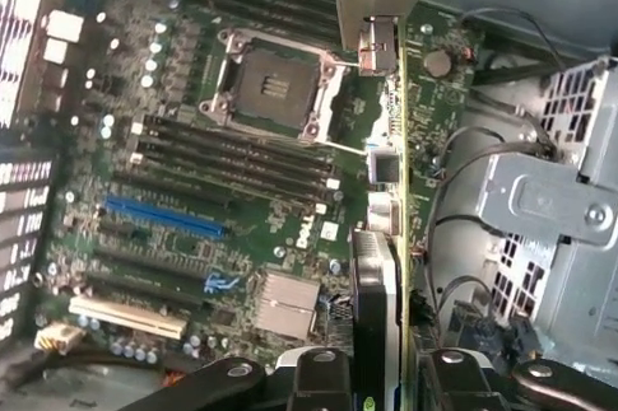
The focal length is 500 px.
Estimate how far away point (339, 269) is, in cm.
38.8
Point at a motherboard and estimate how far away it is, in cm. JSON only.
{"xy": [231, 150], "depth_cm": 38.0}
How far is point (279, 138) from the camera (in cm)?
38.0
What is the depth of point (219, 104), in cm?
37.6
